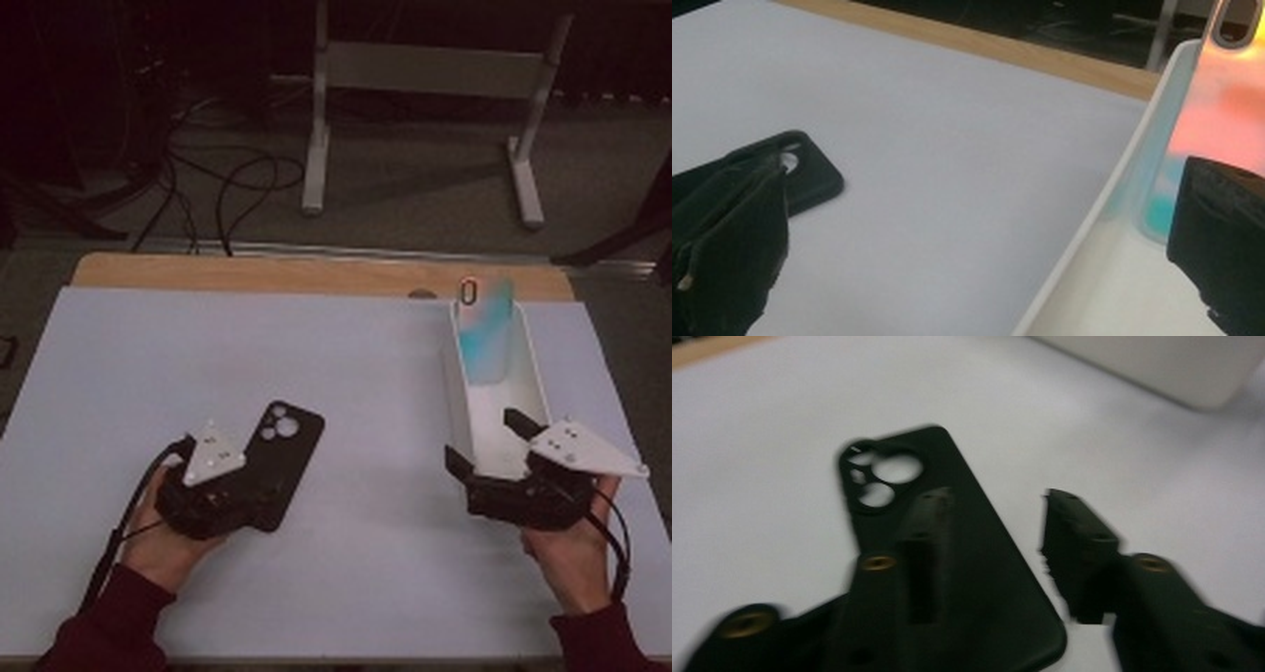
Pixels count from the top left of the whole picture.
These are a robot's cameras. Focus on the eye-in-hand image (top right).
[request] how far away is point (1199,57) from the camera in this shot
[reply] 26.8 cm.
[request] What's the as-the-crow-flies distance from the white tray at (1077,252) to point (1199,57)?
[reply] 17.2 cm.
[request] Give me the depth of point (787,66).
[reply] 44.6 cm.
